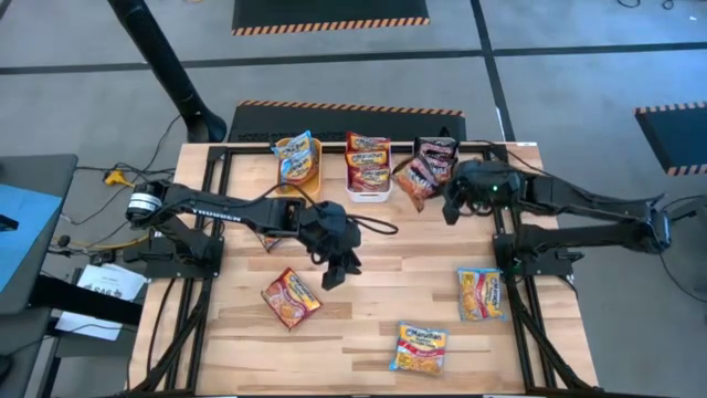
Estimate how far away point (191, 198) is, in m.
0.651
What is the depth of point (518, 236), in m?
0.919
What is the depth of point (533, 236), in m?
0.884
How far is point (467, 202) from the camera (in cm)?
82.1
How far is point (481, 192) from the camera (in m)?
0.775
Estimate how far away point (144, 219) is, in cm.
64.9
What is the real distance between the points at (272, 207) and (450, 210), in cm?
38.2
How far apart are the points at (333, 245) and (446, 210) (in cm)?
26.2
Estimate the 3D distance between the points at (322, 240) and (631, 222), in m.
0.613
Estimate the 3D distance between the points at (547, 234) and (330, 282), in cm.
55.7
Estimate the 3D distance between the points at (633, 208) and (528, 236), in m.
0.245
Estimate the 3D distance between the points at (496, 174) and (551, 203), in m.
0.123
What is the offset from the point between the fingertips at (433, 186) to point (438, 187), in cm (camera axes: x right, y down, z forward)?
0.5, 0.4, -2.4
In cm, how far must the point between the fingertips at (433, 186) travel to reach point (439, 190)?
2.9
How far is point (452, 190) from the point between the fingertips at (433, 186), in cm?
7.4
